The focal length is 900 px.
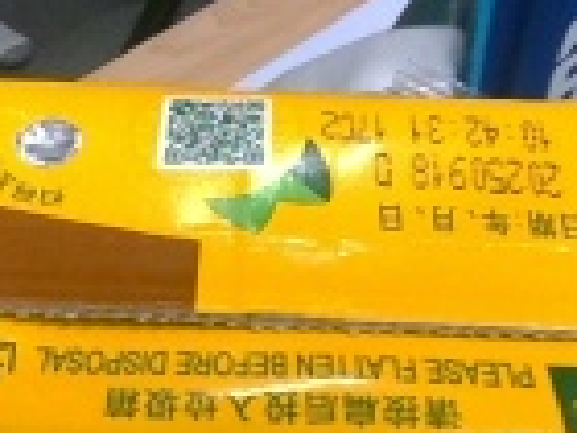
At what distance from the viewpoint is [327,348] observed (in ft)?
0.221

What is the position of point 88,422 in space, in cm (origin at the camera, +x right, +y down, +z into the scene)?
(-1.4, 1.5, 6.2)

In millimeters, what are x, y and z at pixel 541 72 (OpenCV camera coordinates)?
(66, -37, 254)

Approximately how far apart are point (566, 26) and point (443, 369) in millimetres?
203

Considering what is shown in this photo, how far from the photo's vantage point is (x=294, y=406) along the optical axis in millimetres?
64

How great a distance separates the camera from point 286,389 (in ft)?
0.213

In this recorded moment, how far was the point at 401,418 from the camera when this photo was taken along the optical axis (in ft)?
0.211

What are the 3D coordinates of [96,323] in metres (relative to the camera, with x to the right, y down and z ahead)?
(-0.015, 0.008, 0.067)

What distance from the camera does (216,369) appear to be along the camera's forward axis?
6.5cm

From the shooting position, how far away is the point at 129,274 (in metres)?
0.071

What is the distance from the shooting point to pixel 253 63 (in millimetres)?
552

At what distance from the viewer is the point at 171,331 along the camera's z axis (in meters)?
0.067

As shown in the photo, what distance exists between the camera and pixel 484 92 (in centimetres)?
24.4
